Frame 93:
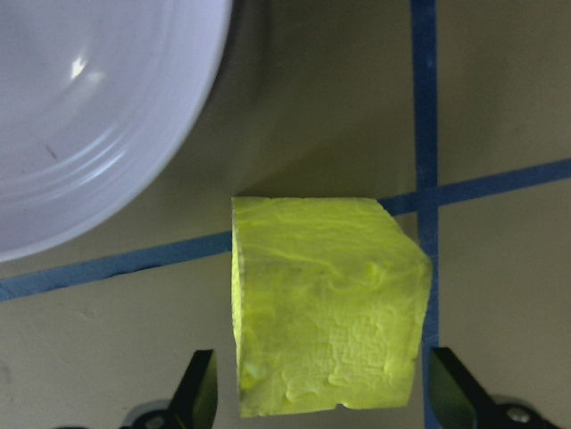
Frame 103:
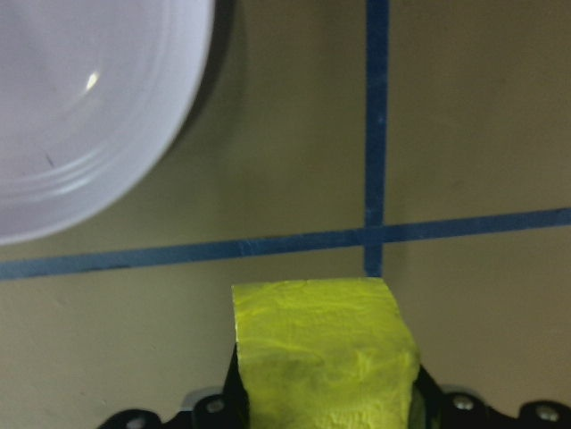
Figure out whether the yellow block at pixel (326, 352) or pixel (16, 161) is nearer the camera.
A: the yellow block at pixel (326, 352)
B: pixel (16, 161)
A: the yellow block at pixel (326, 352)
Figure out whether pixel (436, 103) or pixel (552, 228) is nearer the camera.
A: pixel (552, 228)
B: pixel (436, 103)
B: pixel (436, 103)
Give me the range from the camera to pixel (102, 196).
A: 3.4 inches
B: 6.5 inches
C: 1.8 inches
B: 6.5 inches
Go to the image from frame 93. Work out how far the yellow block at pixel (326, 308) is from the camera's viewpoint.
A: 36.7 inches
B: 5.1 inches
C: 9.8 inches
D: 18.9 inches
B: 5.1 inches
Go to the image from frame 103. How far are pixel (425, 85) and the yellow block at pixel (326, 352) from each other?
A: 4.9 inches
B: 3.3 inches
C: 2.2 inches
A: 4.9 inches
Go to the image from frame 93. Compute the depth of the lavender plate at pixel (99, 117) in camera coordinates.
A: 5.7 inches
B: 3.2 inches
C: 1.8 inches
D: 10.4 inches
A: 5.7 inches
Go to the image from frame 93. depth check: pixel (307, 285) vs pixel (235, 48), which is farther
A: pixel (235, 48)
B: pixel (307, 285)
A: pixel (235, 48)
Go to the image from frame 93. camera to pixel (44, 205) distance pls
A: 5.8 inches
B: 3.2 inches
A: 5.8 inches
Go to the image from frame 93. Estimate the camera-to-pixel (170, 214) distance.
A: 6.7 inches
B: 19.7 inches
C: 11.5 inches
A: 6.7 inches
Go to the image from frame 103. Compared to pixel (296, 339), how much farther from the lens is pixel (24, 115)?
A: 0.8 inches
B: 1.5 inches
B: 1.5 inches
